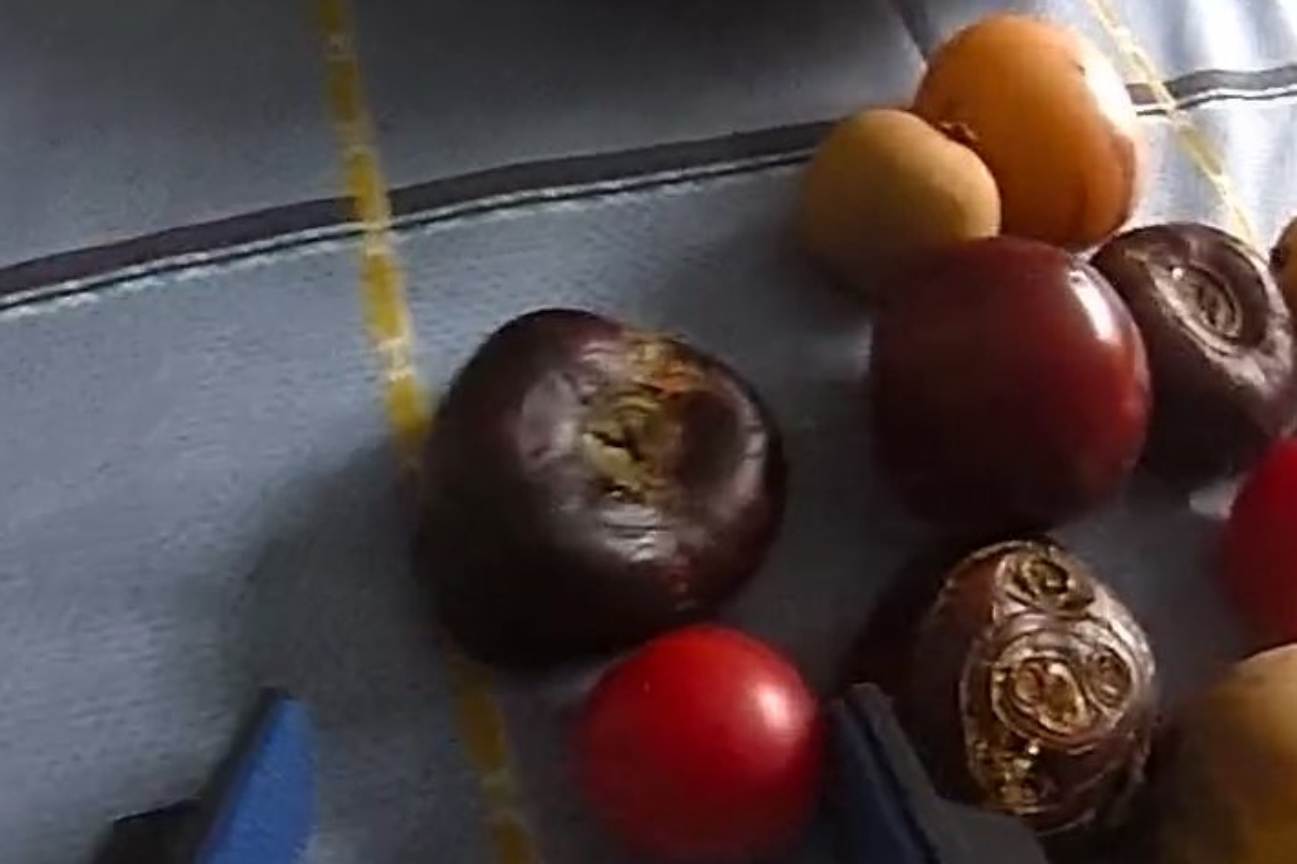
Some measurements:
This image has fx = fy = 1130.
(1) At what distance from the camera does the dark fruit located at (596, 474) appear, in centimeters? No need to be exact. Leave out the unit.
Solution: 13
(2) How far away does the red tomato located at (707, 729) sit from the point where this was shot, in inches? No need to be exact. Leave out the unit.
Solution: 4
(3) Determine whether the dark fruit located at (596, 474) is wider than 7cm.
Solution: no
